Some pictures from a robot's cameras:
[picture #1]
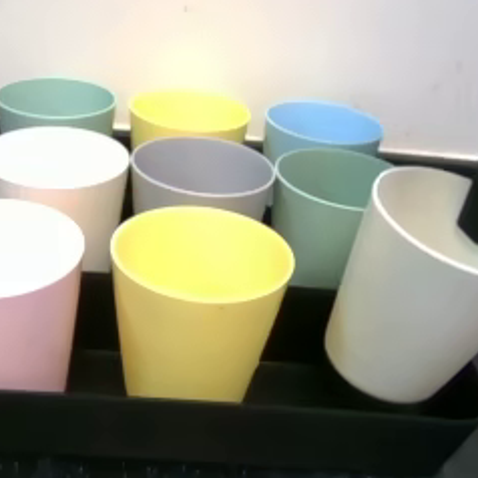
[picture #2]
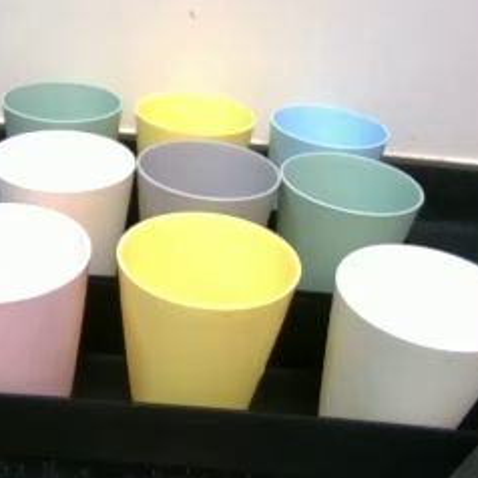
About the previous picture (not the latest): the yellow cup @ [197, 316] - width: 0.07 metres
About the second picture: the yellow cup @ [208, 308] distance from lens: 0.24 metres
